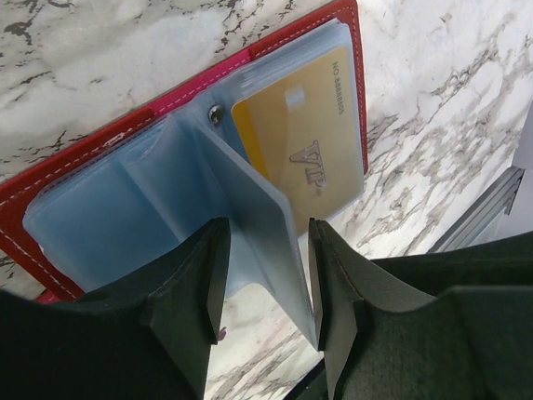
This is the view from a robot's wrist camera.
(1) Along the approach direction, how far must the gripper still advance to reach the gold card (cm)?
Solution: about 3.1 cm
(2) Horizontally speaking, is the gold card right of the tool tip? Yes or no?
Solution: yes
